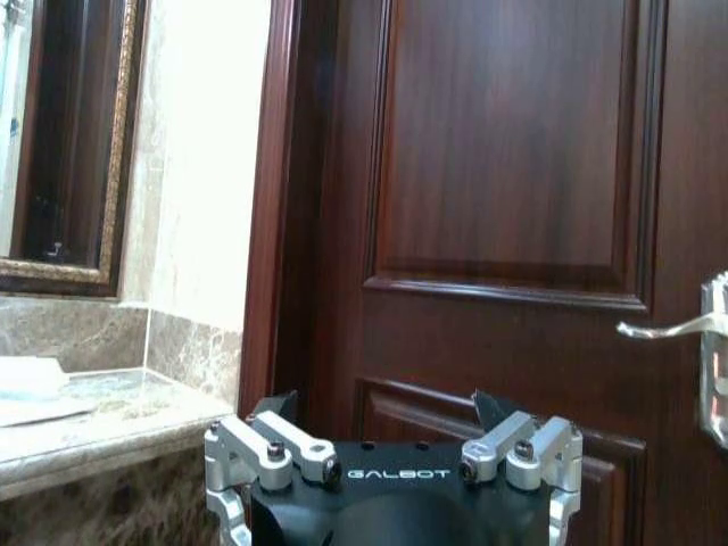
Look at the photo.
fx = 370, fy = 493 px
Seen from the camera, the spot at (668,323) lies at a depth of 46 cm.
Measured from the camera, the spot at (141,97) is 91 cm away.
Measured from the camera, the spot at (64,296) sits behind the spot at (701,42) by 32 cm.
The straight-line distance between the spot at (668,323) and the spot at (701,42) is 26 cm.
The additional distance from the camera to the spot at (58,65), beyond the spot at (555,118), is 25 cm.
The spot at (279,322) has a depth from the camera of 71 cm.
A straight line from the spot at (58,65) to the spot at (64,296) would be 38 cm long.
